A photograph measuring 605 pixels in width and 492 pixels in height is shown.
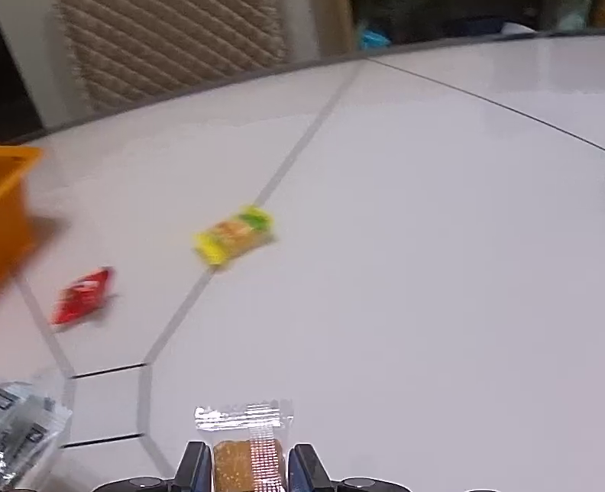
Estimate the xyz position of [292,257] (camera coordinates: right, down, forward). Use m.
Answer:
(-0.006, 0.006, 0.337)

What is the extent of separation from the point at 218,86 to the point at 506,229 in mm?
340

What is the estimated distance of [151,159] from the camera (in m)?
0.462

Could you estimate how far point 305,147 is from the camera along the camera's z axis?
0.431 meters

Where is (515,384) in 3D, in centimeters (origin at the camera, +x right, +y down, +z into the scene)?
(9.9, 6.1, 24.6)

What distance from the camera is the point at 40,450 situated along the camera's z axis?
0.180m

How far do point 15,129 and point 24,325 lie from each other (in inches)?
101.11

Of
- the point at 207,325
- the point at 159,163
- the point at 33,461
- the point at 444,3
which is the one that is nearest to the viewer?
the point at 33,461

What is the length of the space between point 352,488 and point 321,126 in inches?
15.13

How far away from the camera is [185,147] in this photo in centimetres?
46.4

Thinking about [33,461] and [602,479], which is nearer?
[33,461]

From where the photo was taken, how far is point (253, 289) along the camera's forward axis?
31.9 centimetres

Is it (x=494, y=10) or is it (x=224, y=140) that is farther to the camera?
(x=494, y=10)

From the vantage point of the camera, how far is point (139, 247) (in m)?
0.368

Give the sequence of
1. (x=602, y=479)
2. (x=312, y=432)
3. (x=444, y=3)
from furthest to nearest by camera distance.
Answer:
1. (x=444, y=3)
2. (x=312, y=432)
3. (x=602, y=479)

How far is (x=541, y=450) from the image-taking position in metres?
0.218

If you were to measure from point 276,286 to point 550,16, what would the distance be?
3.744ft

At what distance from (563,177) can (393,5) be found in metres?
1.024

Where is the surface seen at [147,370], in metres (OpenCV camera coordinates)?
(-0.081, 0.064, 0.286)

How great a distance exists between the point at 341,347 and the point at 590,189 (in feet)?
0.678

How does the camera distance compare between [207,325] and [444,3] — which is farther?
[444,3]

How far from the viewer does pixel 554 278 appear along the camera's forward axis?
292 millimetres

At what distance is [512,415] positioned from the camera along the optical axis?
0.234m
